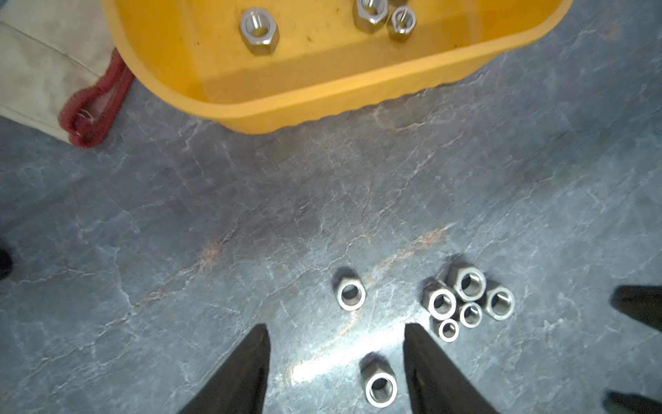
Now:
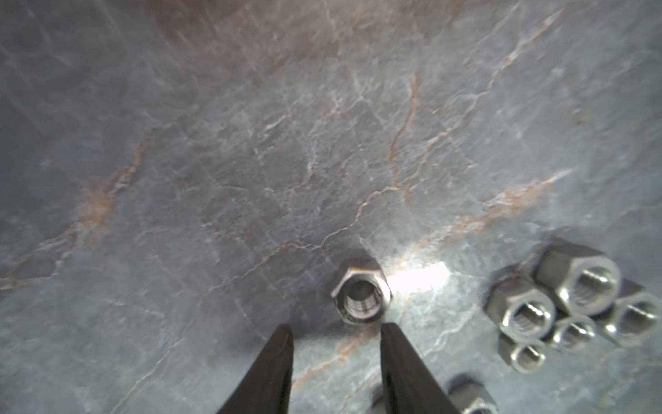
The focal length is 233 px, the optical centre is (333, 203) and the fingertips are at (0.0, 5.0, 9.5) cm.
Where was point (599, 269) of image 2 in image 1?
[472, 274]
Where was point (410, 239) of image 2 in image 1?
[375, 263]
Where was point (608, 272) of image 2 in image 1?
[477, 275]
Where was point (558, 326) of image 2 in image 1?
[460, 309]
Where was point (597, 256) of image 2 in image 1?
[471, 267]
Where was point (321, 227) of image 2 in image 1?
[327, 257]
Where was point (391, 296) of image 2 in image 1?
[366, 296]
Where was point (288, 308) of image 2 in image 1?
[310, 305]
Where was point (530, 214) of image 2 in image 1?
[437, 246]
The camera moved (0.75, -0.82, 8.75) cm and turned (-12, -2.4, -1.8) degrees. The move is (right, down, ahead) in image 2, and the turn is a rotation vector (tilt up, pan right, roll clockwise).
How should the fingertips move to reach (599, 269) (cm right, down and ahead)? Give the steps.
Same point in image 1: (472, 274)
Lens distortion: small
Corrected for the turn = (472, 274) rotated by (12, 2.4, 1.8) degrees = (478, 229)
Shift in x = 478 − 599 = -121 px
Pixels from centre = 478 − 333 = 145 px
Depth = (focal length × move right − pixels from centre × move ahead) / shift = (233 × 0.75 − 145 × 8.75) / (-121) = (174.75 − 1268.75) / (-121) = -1094 / (-121) = 9.0 cm
Right of the camera ≈ 10.3 cm
Down from the camera ≈ 2.4 cm
Offset = (right, down, depth) − fingertips = (10.3, 2.4, 9.0) − (0.0, 5.0, 9.5) = (10.3, -2.6, -0.5) cm
Is that point where the fingertips would close? no
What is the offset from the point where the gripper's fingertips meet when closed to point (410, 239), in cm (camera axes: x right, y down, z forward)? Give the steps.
Same point in image 1: (375, 263)
Lens distortion: small
Corrected for the turn = (375, 263) rotated by (12, 2.4, 1.8) degrees = (383, 215)
Shift in x = 383 − 410 = -27 px
Pixels from centre = 383 − 333 = 50 px
Depth = (focal length × move right − pixels from centre × move ahead) / shift = (233 × 0.75 − 50 × 8.75) / (-27) = (174.75 − 437.5) / (-27) = -262.75 / (-27) = 9.7 cm
Right of the camera = (x − centre x) × depth / focal length = (410 − 333) × 9.7 / 233 = 3.2 cm
Down from the camera = (y − centre y) × depth / focal length = (239 − 203) × 9.7 / 233 = 1.5 cm
Offset = (right, down, depth) − fingertips = (3.2, 1.5, 9.7) − (0.0, 5.0, 9.5) = (3.2, -3.5, 0.2) cm
Is that point where the fingertips would close? no
